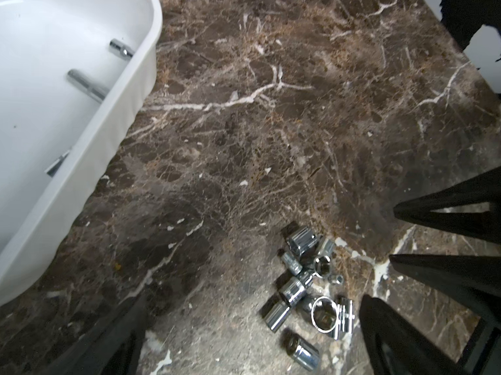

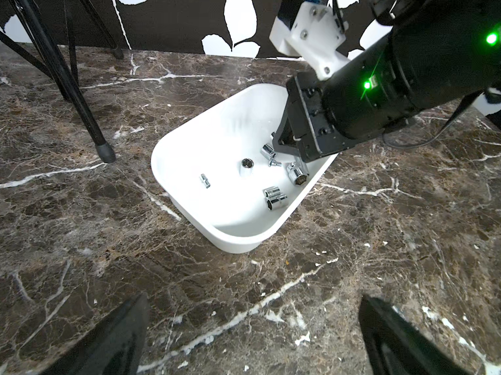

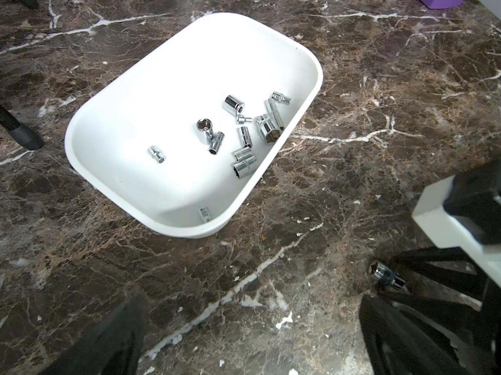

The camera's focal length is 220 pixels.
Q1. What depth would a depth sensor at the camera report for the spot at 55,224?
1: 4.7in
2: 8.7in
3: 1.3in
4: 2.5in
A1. 2

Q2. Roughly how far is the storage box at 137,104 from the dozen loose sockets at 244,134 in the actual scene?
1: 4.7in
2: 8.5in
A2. 1

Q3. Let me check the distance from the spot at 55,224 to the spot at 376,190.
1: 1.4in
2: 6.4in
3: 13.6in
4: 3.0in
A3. 3

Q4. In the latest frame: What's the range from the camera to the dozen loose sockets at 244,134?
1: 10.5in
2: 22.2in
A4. 1

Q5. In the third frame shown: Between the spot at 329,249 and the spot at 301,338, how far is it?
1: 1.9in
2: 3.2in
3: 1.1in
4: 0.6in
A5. 2

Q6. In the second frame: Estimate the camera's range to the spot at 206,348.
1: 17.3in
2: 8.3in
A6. 2

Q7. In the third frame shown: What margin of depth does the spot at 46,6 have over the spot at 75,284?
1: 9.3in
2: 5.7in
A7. 2

